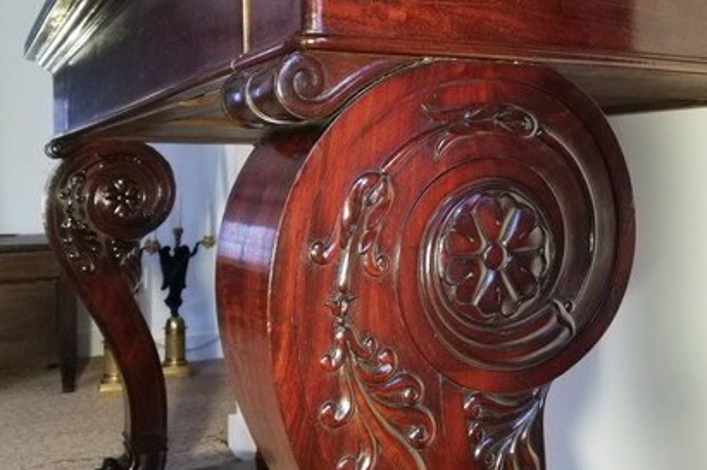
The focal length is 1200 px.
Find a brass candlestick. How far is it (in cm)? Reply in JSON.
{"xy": [173, 296], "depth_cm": 286.6}
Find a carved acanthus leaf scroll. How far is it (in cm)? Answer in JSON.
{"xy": [511, 463], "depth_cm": 71.1}
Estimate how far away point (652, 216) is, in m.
1.038
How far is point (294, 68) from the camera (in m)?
0.648
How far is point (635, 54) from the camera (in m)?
0.702
